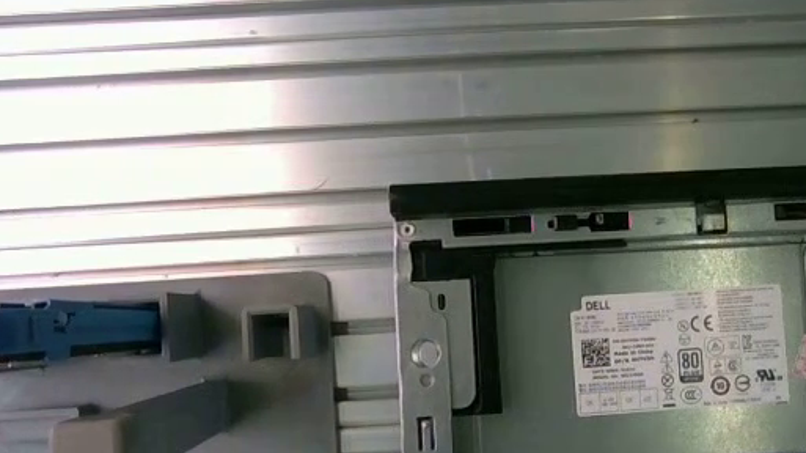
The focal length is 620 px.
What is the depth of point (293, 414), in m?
0.370
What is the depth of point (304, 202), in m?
0.380
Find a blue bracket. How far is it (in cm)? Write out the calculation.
Pixel: (55, 329)
Edge pixels: (70, 301), (70, 356)
Size in the image = 356 - 301 = 55 px
True size ≈ 2.3 cm
Depth = focal length * true size / size in the image = 620 * 2.3 / 55 = 25.9 cm
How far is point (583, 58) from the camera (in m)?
0.386
